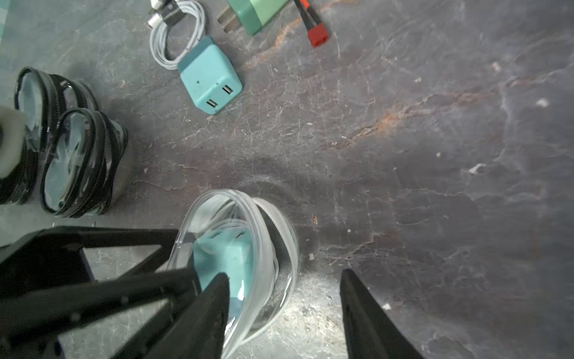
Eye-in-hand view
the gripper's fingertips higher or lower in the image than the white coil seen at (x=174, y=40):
lower
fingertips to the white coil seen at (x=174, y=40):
12.0 cm to the left, 11.2 cm up and 19.5 cm forward
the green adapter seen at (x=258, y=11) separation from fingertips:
19.1 cm
